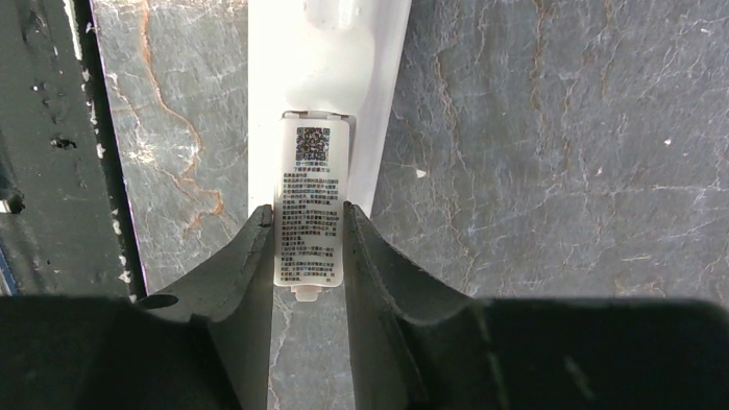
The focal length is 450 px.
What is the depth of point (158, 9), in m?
0.151
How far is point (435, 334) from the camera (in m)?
0.044
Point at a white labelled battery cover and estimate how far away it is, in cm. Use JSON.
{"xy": [314, 138], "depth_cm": 14.1}
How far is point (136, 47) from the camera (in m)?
0.159
